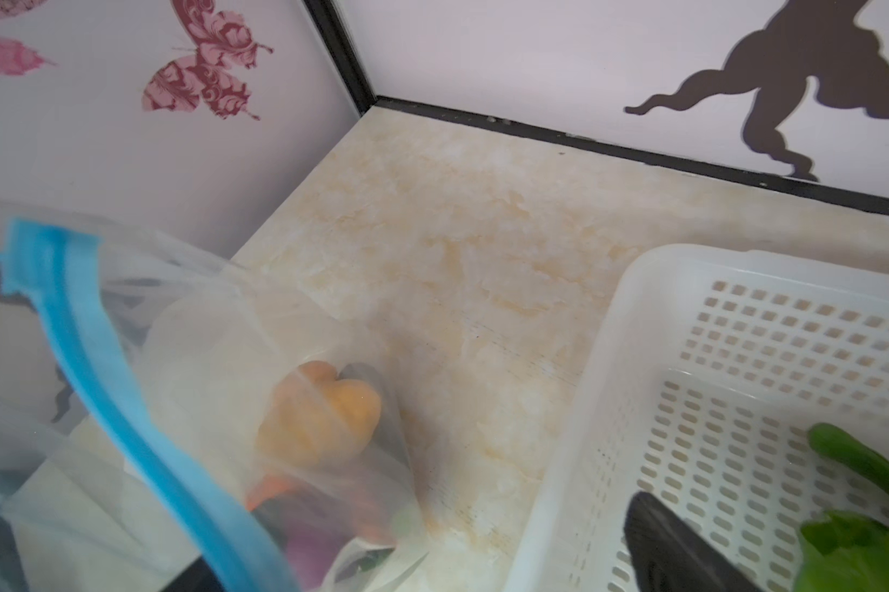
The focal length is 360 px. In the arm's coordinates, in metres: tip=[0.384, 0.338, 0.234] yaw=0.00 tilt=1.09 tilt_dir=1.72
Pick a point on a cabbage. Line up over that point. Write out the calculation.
Cabbage: pixel (876, 584)
Where the gripper would land: (530, 551)
Offset right in the picture ~ 0.155 m
Offset up in the picture ~ -0.017 m
Picture right, in the arm's axes = (cos(yaw), sin(yaw)) = (cos(0.00), sin(0.00)) = (1.000, 0.000)
Picture up, in the arm's axes = (-sin(yaw), cos(yaw)) = (0.000, 1.000)
Move = offset right * picture right + offset up * picture up = 0.155 * (1.000, 0.000) + (-0.017) * (0.000, 1.000) = (0.155, -0.017) m
New position = tip + move = (0.384, 0.338) + (0.155, -0.017) = (0.539, 0.321) m
Distance to move = sqrt(0.155**2 + (-0.017)**2) = 0.156 m
Lined up before the move (within 0.02 m)? 0.156 >= 0.02, so no
